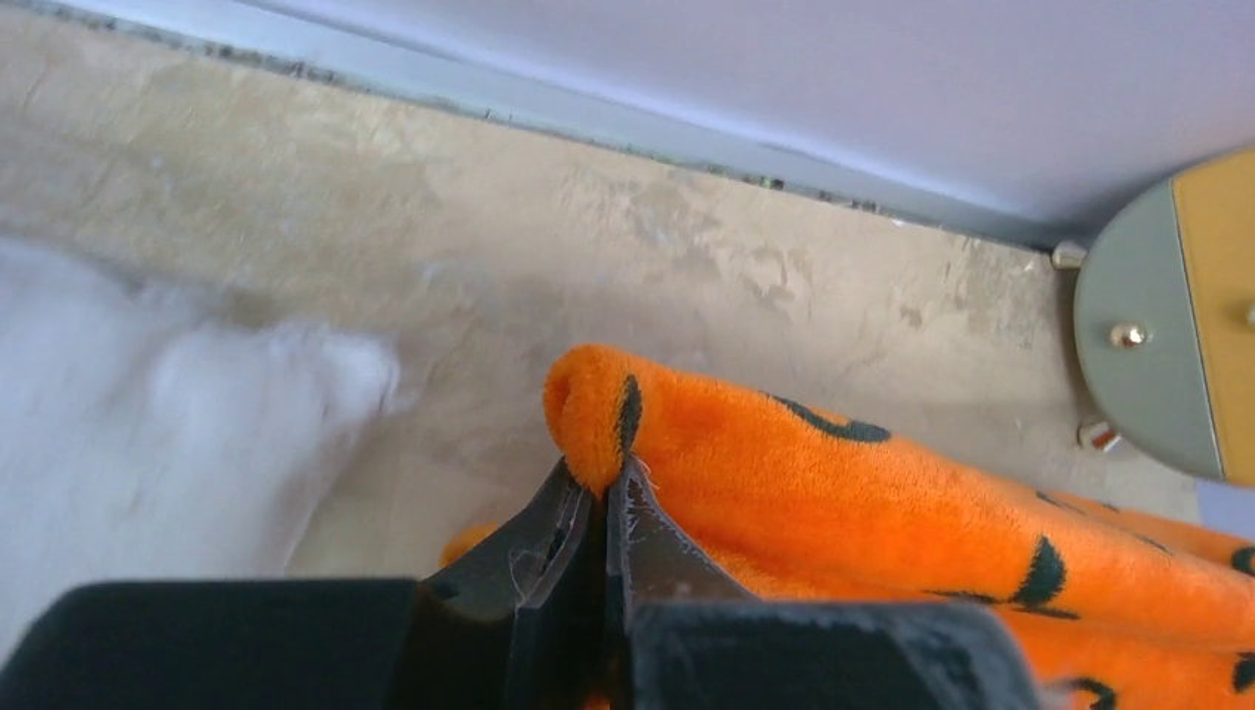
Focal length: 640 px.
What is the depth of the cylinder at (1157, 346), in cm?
47.0
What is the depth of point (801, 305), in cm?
38.9
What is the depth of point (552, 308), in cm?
30.9
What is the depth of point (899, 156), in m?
0.43
